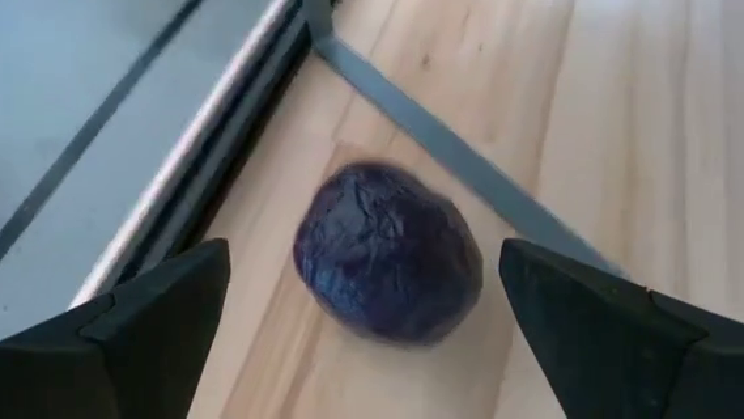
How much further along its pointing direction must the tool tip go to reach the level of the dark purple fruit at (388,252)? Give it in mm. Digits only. 9
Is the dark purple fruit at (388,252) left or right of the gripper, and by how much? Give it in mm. 6 right
